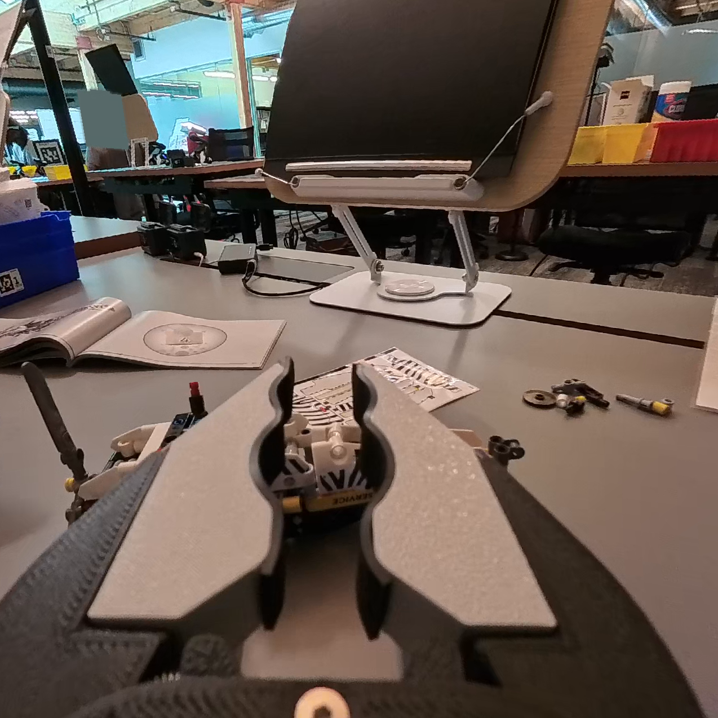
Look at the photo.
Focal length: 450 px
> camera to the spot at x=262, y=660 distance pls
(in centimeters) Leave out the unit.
16.9
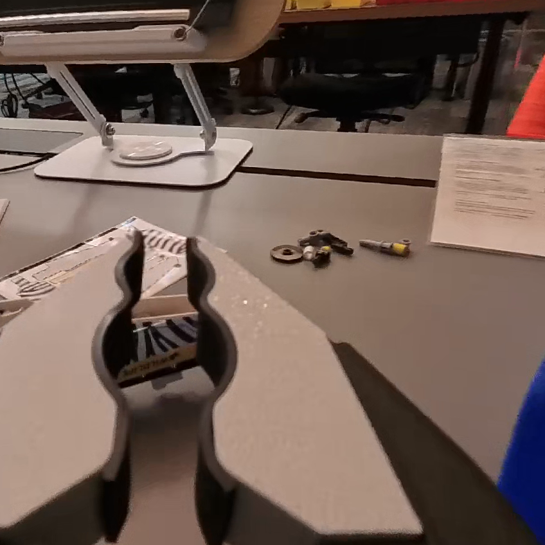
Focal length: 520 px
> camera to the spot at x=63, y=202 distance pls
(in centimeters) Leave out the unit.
47.3
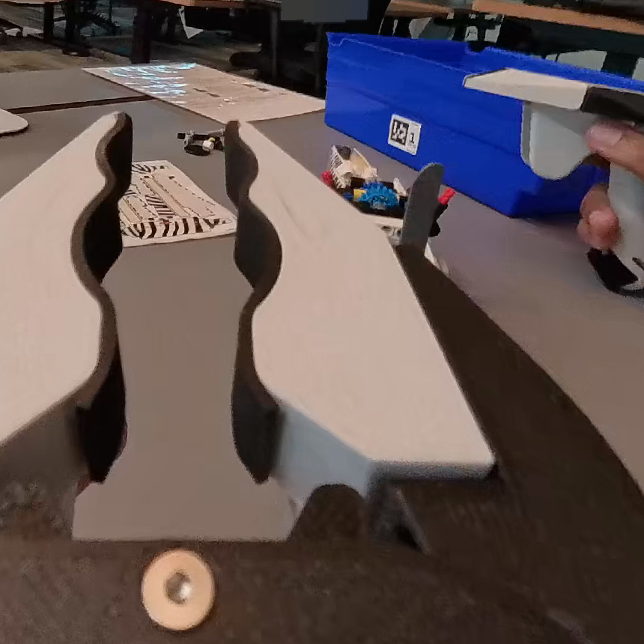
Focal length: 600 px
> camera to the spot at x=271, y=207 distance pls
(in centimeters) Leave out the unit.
10.1
